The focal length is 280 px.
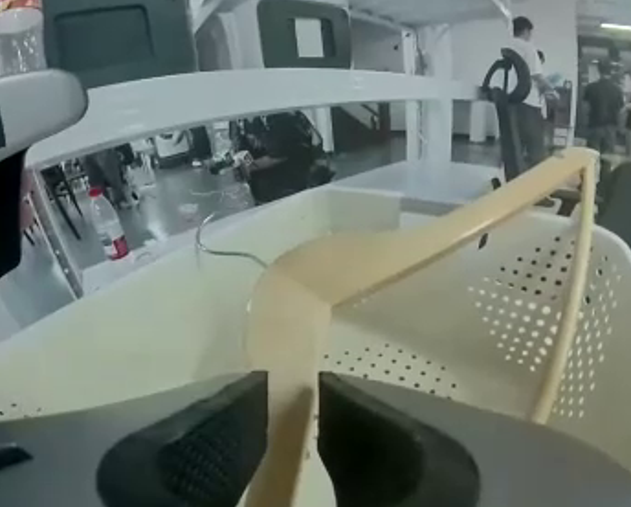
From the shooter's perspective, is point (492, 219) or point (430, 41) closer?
point (492, 219)

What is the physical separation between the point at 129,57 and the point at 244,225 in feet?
0.959

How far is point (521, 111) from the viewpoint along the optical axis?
713 mm

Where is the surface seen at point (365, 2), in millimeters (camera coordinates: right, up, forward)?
(229, 1038, 903)

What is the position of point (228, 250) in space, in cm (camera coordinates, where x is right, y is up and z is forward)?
(-6.4, 0.2, 19.7)

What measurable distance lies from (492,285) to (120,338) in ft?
0.843

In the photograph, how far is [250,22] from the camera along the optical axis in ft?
1.252

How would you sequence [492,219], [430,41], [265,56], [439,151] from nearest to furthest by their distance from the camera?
[492,219]
[265,56]
[430,41]
[439,151]

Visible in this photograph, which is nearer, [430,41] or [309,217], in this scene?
[309,217]

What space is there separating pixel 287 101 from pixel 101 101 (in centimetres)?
20.1

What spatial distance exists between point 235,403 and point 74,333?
113 mm

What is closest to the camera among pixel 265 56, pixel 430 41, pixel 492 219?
pixel 492 219

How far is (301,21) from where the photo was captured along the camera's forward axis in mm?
428

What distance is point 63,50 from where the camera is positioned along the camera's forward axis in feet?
0.663

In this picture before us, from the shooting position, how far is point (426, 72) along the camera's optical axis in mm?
1433

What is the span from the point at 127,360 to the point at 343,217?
0.206m

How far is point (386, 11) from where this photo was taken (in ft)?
3.371

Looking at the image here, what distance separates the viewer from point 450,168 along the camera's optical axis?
4.920 ft

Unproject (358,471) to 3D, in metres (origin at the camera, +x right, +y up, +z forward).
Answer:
(0.016, -0.078, 0.086)

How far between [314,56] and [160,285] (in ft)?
1.748

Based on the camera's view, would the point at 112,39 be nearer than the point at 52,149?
No

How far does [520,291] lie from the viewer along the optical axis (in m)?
0.183

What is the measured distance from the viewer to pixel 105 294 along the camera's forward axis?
136 millimetres
